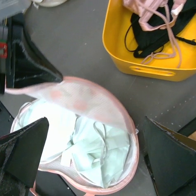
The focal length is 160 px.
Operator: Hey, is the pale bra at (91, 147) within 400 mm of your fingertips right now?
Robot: Yes
